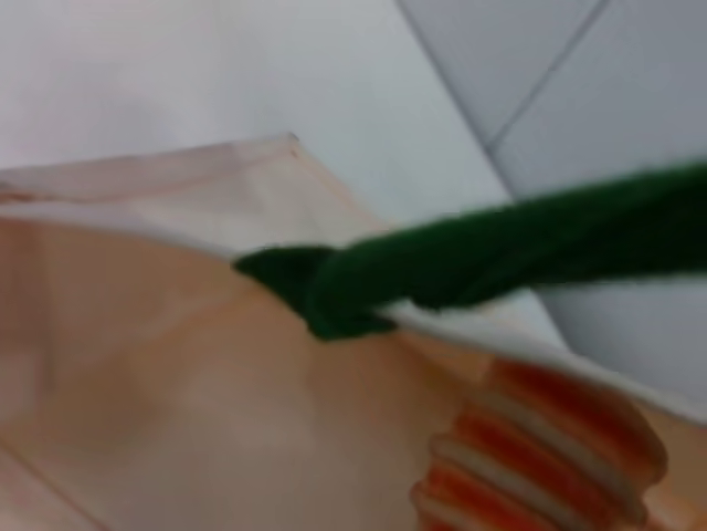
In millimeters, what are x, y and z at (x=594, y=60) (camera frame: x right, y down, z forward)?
(137, -121, 396)

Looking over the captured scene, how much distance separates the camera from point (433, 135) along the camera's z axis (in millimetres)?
460

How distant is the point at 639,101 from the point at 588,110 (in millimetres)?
35

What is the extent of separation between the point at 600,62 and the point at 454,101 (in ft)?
0.415

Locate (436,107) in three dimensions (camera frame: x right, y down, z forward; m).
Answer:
(0.054, -0.113, 0.476)

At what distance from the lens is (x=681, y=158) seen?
362mm

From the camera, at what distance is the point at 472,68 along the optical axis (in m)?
0.479

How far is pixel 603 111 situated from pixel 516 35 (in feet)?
0.279

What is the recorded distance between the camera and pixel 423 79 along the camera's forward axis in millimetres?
487

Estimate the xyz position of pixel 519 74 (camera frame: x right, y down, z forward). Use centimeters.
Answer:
(10.5, -12.7, 44.5)

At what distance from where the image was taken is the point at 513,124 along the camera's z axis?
459 millimetres

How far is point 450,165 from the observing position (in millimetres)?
450

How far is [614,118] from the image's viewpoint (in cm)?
39.2

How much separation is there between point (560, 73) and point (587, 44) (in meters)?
0.024

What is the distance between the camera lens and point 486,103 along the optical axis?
0.474 m

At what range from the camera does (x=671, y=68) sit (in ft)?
1.173
